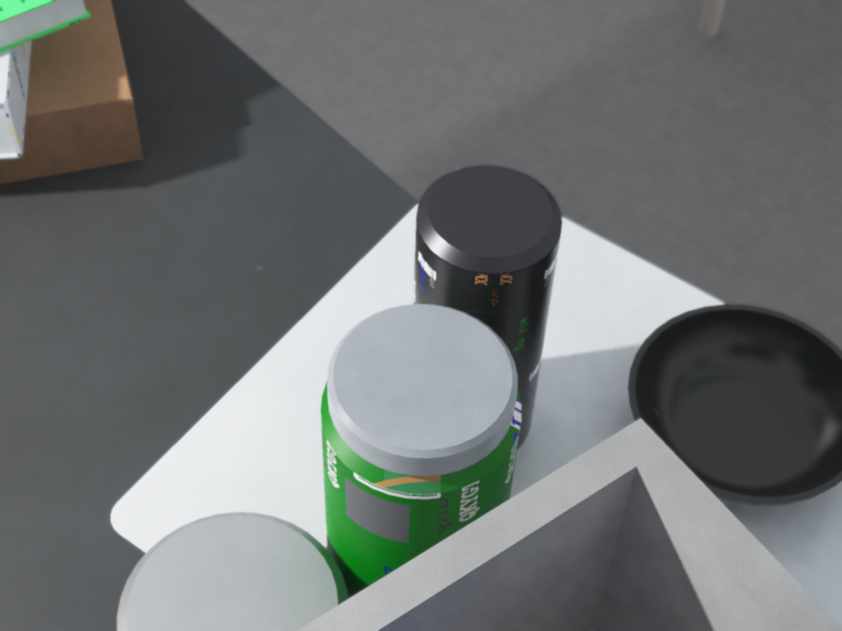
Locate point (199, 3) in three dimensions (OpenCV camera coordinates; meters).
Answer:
(-0.331, -0.466, 2.127)

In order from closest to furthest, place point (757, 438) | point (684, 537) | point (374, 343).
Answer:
point (684, 537)
point (374, 343)
point (757, 438)

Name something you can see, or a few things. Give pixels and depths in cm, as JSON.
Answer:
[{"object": "bowl", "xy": [744, 402], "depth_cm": 62.3}]

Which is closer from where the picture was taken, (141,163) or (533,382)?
(533,382)

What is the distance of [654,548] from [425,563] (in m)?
0.087

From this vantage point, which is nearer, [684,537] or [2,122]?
[684,537]

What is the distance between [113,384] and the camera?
626mm

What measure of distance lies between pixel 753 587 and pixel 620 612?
0.320ft

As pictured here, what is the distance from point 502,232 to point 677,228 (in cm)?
140.1

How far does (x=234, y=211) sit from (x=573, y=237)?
16.4 centimetres

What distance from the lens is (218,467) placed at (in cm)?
60.0

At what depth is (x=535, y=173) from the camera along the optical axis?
1926 millimetres

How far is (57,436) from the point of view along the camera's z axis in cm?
60.8

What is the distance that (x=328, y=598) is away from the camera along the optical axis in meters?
0.525

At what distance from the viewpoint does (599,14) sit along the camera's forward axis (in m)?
2.137

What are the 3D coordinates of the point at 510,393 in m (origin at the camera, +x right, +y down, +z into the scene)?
(0.030, 0.026, 0.480)

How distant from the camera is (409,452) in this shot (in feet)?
1.527

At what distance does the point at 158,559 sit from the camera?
0.533m
